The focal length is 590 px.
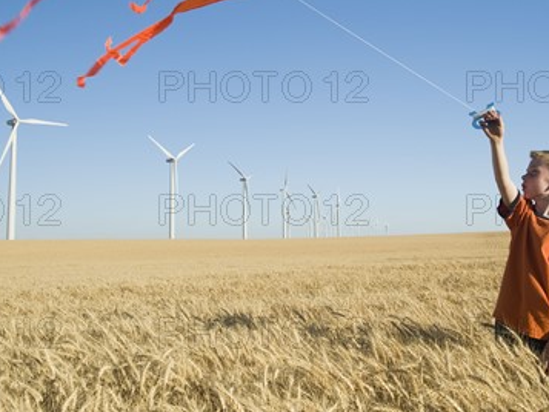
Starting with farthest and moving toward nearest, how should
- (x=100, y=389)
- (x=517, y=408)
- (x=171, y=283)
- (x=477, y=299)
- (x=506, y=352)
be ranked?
(x=171, y=283) > (x=477, y=299) > (x=506, y=352) > (x=100, y=389) > (x=517, y=408)

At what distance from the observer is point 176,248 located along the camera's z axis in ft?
213

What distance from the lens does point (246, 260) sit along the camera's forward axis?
135ft

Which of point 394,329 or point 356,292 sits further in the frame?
point 356,292

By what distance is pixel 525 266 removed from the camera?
173 inches

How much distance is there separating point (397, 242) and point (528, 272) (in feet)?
230

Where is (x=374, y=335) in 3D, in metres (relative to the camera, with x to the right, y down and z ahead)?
(0.90, 1.16, 5.37)

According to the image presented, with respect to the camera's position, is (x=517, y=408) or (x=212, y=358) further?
(x=212, y=358)

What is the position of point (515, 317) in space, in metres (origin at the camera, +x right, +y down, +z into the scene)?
(1.83, 0.84, 4.45)

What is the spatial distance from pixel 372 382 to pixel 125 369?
5.83ft

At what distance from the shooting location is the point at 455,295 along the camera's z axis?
11.4 metres

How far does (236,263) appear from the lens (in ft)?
120

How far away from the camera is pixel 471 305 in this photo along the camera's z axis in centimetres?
931

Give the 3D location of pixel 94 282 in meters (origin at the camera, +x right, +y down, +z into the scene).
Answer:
(-6.23, 2.62, 21.26)

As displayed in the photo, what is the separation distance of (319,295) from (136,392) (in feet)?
30.2

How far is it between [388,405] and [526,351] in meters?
1.36

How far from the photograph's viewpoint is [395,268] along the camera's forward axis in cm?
2415

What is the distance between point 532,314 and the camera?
4295mm

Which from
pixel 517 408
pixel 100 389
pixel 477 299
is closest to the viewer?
pixel 517 408

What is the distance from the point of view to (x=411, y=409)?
3177 mm

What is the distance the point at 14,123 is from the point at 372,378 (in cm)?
4501

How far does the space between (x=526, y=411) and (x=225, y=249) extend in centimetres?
5981

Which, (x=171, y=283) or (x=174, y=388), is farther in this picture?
(x=171, y=283)
